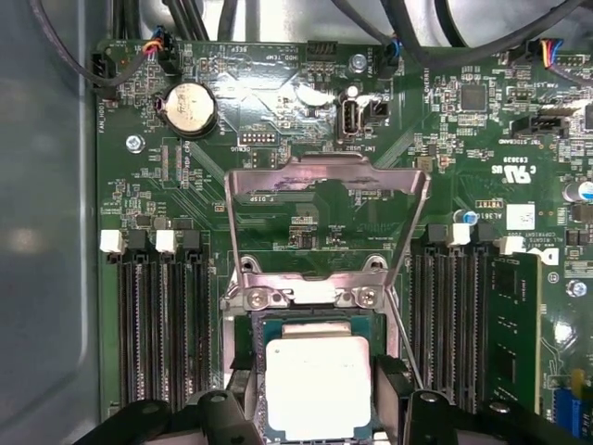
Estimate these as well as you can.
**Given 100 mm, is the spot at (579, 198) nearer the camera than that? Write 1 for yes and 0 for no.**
0

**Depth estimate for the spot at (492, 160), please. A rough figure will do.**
164 mm

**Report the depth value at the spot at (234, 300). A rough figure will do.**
156 mm

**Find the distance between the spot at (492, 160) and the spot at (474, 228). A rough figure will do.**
38 mm

